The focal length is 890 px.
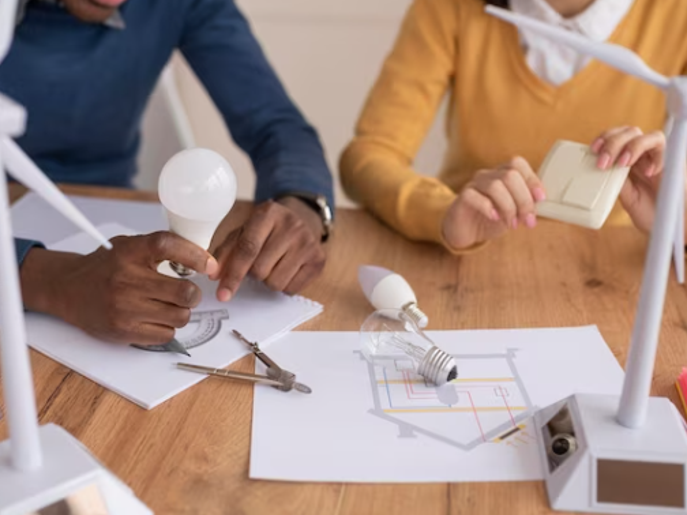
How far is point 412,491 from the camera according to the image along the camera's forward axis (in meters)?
0.73

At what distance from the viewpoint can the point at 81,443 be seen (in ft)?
2.51

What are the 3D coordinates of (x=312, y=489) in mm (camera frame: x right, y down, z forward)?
(-25, 190, 729)

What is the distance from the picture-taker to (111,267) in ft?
3.04

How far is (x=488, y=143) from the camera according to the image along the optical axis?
153 cm

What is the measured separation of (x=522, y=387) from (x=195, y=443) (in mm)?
320

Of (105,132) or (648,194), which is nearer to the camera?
(648,194)

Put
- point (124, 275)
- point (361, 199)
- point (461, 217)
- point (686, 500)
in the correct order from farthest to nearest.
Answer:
1. point (361, 199)
2. point (461, 217)
3. point (124, 275)
4. point (686, 500)

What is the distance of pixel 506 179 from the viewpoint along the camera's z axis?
1060 millimetres

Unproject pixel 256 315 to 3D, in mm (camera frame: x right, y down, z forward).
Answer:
(-98, 66, 1003)

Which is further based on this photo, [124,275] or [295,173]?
[295,173]

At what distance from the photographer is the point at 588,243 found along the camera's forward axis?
1212 millimetres

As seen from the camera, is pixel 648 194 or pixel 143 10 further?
pixel 143 10

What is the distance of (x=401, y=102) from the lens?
1.45m

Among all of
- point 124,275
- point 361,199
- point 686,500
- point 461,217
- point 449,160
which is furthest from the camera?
point 449,160

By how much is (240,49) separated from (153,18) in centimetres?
15

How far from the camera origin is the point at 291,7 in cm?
284

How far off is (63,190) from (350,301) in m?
0.55

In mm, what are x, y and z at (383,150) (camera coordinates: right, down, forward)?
(64, -172, 1422)

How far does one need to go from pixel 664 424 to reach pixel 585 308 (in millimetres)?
310

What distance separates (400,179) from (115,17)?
0.54 metres

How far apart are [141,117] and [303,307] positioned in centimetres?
80

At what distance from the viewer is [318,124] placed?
3.01 metres
